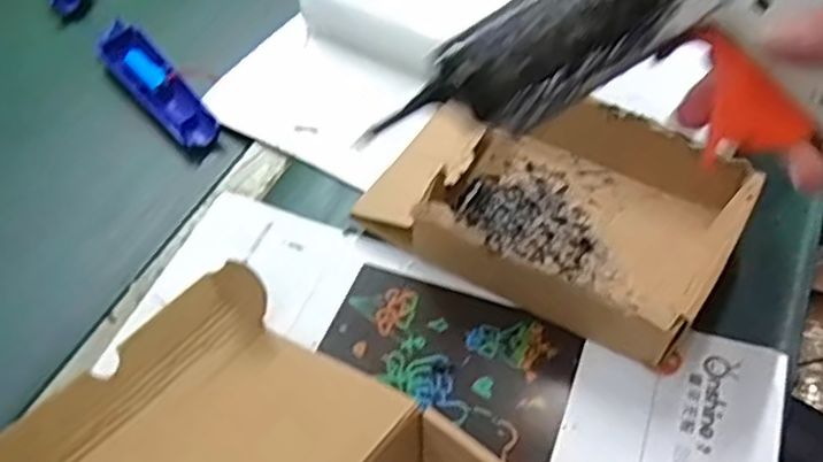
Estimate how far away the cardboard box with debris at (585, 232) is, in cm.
49.7
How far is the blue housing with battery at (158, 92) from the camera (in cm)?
60.8
